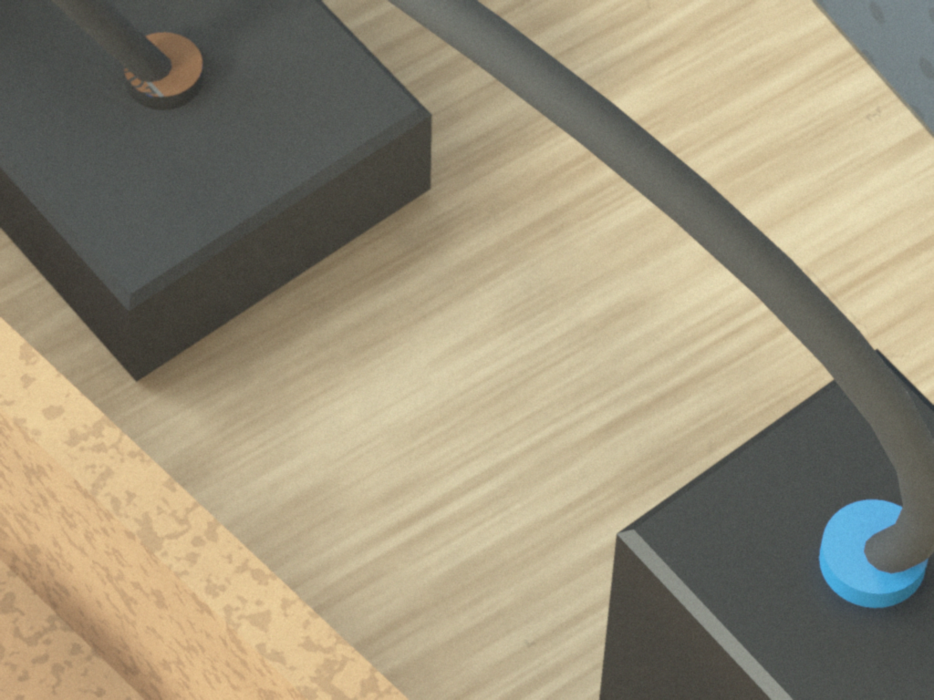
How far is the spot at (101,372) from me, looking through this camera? 80.8 centimeters
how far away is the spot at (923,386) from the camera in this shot 80.9 centimeters
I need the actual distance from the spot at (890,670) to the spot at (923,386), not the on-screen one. 17.9 centimeters
